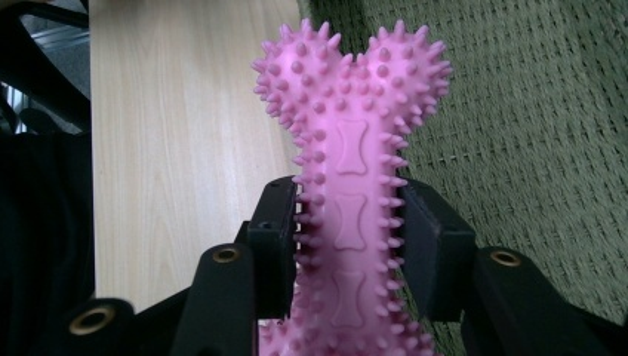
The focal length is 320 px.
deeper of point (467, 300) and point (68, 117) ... point (68, 117)
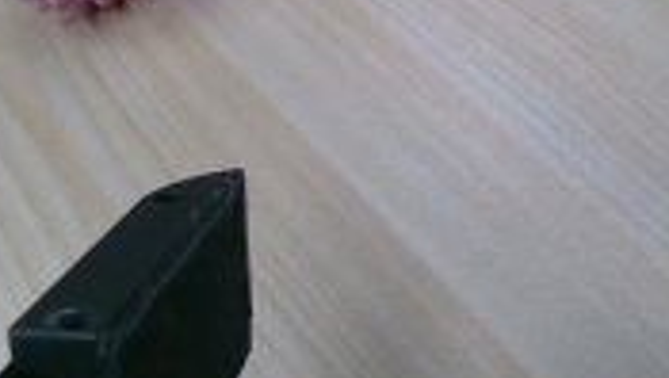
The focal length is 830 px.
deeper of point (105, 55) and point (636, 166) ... point (105, 55)
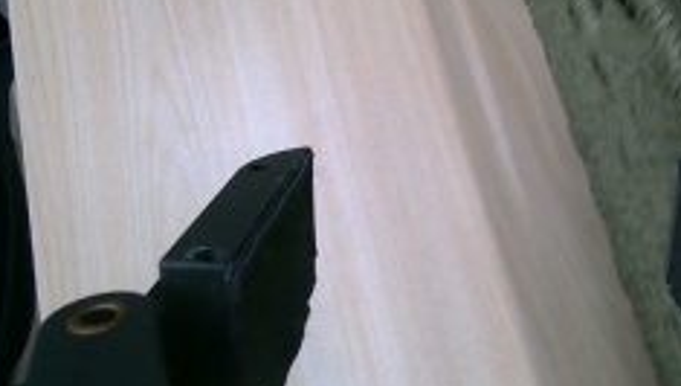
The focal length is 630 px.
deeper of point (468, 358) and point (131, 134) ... point (131, 134)
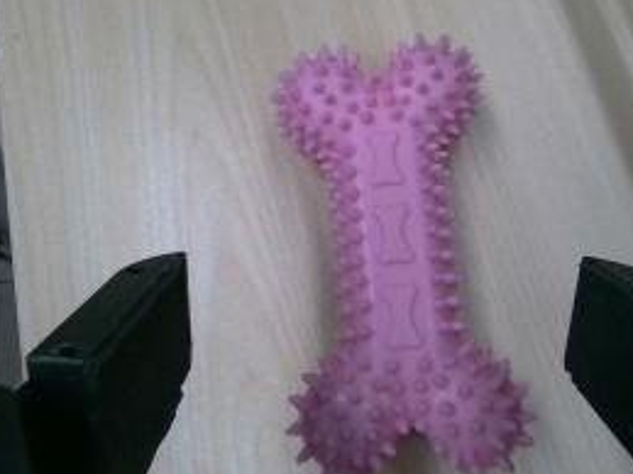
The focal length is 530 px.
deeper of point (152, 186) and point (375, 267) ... point (152, 186)
